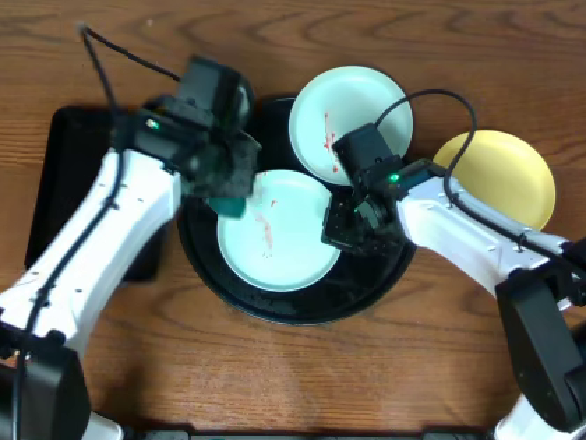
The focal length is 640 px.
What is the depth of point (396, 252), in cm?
83.3
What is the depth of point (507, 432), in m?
0.655
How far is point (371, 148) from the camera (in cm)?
72.6
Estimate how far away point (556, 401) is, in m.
0.467
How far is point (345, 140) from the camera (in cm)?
74.7
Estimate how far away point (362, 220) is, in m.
0.784
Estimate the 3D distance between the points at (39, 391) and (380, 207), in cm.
38.5
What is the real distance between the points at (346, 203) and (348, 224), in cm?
3.1
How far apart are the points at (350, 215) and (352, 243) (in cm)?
3.7
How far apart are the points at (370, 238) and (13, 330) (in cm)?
47.4
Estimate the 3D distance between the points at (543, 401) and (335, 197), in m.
0.399
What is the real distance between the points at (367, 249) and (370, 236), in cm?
4.2
